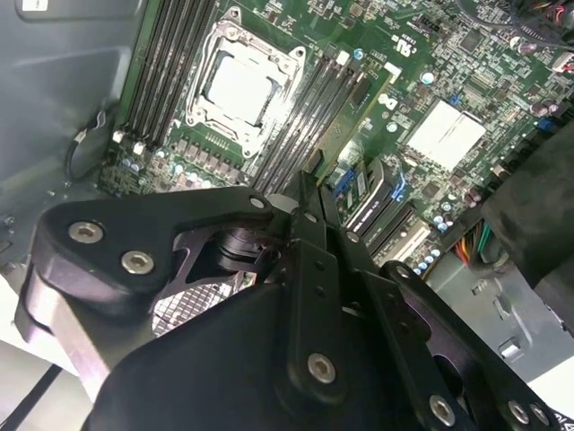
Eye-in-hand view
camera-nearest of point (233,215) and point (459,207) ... point (233,215)
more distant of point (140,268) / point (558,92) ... point (558,92)
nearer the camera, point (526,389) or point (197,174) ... point (526,389)
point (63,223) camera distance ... 7 cm
